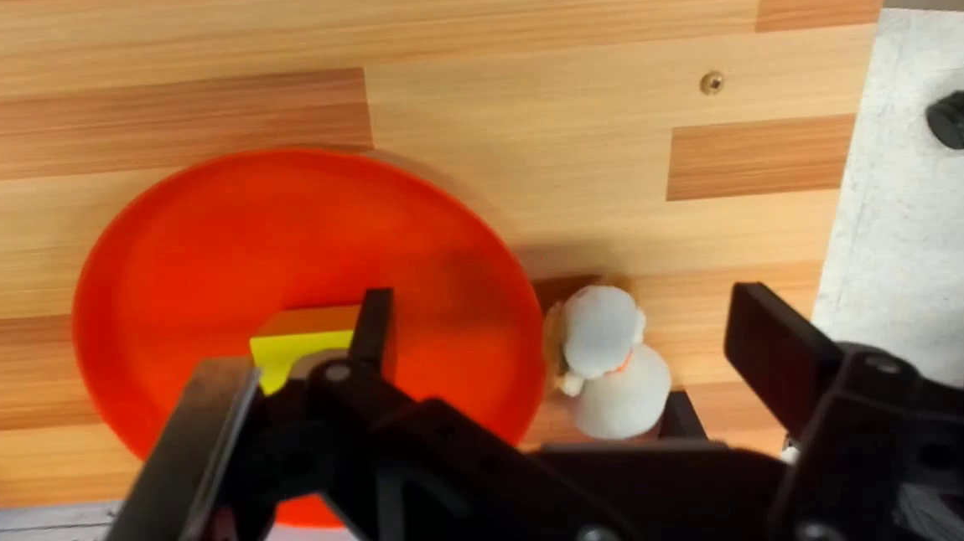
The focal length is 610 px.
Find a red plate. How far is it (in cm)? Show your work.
Location: (268, 232)
Edge pixels: (73, 309), (533, 291)
Size in the image = √((533 − 73)² + (309 − 291)²) = 460 px
True size ≈ 18.0 cm
Depth = focal length × true size ÷ size in the image = 610 × 18.0 ÷ 460 = 23.9 cm
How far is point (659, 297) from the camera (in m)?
0.262
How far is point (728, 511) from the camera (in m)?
0.084
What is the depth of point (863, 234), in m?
0.880
